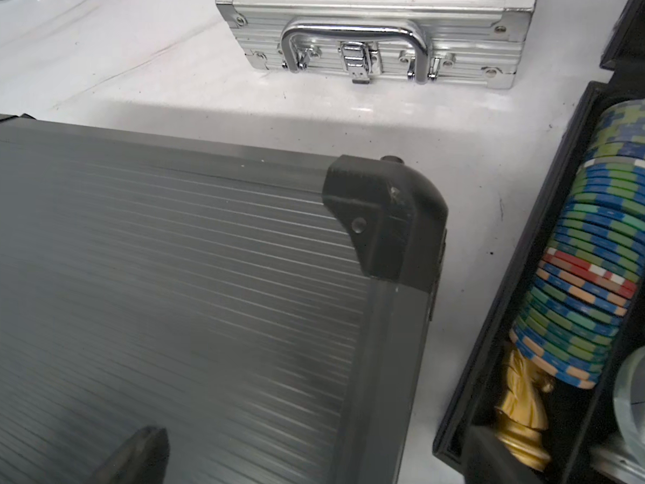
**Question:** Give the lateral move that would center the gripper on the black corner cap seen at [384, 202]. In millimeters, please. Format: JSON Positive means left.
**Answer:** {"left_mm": -25}

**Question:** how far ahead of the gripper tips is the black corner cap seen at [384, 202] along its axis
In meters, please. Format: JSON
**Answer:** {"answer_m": 0.072}

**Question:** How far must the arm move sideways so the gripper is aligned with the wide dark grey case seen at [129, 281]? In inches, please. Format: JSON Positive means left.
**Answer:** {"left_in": 3.6}

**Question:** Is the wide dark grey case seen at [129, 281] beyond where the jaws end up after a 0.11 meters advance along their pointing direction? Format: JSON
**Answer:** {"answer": false}

